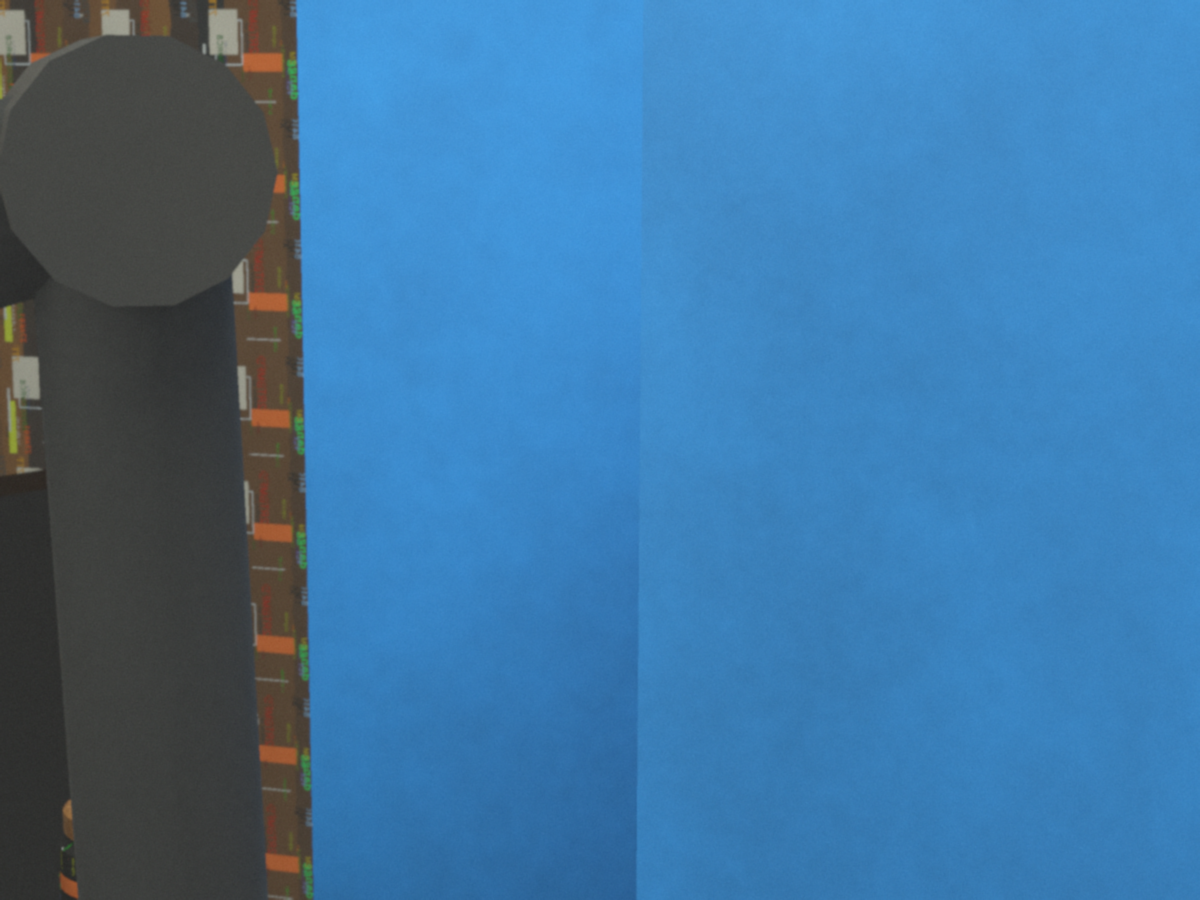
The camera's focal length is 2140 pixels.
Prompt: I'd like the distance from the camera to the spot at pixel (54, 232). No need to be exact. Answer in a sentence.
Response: The range from the camera to the spot at pixel (54, 232) is 0.47 m.

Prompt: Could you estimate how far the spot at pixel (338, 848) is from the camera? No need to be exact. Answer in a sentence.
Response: Looking through the camera, the spot at pixel (338, 848) is about 1.17 m away.

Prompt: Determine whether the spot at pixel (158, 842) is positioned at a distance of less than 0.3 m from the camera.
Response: No.

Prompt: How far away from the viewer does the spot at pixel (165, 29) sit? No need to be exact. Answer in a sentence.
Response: The camera's distance to the spot at pixel (165, 29) comes out to 3.44 m.

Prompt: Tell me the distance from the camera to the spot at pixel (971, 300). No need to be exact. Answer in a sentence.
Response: The spot at pixel (971, 300) appears at a camera distance of 0.64 m.

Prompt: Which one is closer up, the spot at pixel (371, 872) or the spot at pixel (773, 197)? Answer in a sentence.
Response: Looking at the spot at pixel (371, 872) and the spot at pixel (773, 197), what sits nearer the lens is the spot at pixel (773, 197).

